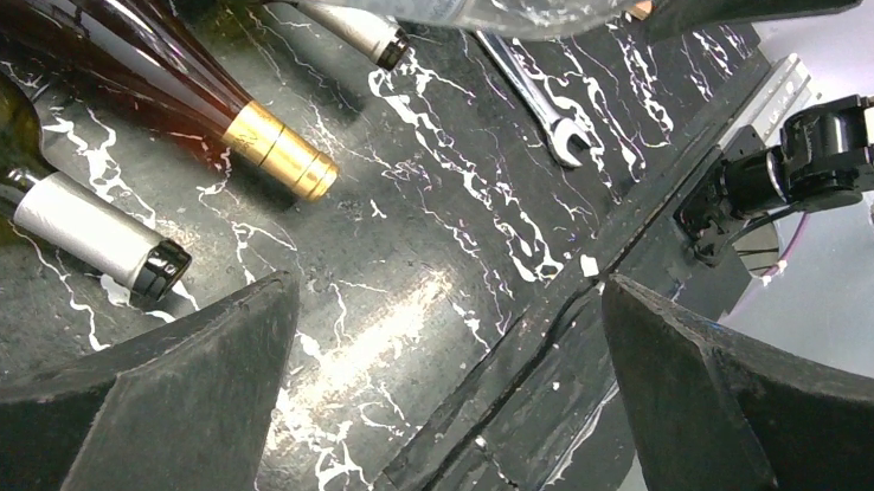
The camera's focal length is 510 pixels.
Query: If you stood where the camera is, facing the same way, which way, left or right, would you turn your head to look straight at the bottle at pixel 72,7?
Result: left
Query: Bucketing x into two bins where bin 0 is the right half, which does the bottle at pixel 72,7 fall in, column 0 or column 1?
Result: column 1
Query: If this image were a map with north pointing down, which of the wrench at pixel 560,128 or the bottle at pixel 72,7 would lie further north?
Result: the wrench
Query: Were the two exactly the same model, which would appear tinier in this gripper's view, the bottle at pixel 72,7 or the wrench at pixel 560,128?
Result: the wrench
Query: If the photo were flipped upside down, which of the wrench at pixel 560,128 or the bottle at pixel 72,7 would end up nearer the bottom edge?
Result: the bottle
